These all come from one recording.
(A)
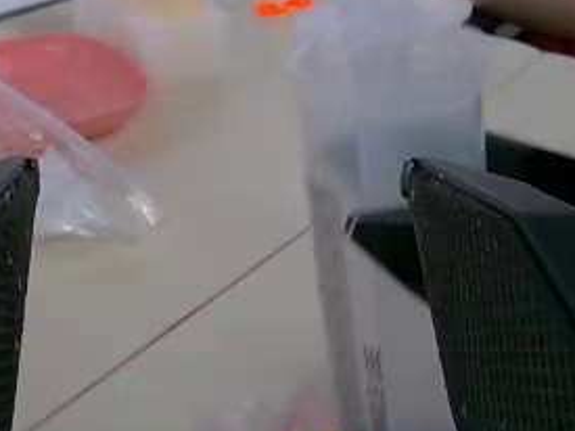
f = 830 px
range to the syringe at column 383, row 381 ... 20.8 cm
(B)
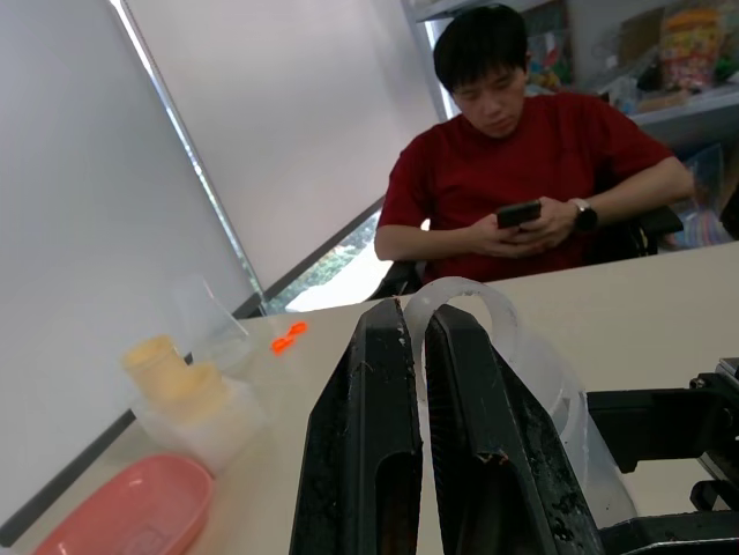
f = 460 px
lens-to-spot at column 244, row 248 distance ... 102.8 cm
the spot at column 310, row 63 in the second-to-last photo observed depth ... 17.8 cm
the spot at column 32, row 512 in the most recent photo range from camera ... 57.9 cm
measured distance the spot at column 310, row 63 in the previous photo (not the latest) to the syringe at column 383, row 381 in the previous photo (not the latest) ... 8.0 cm
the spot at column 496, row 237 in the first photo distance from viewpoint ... 8.4 cm
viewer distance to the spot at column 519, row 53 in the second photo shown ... 90.9 cm
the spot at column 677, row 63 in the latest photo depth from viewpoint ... 124.9 cm
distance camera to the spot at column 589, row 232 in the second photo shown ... 91.8 cm
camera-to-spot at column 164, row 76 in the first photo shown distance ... 59.9 cm
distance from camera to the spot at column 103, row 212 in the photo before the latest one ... 44.4 cm
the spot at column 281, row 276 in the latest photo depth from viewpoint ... 112.4 cm
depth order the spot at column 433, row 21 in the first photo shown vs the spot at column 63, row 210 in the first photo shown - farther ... the spot at column 63, row 210 in the first photo shown
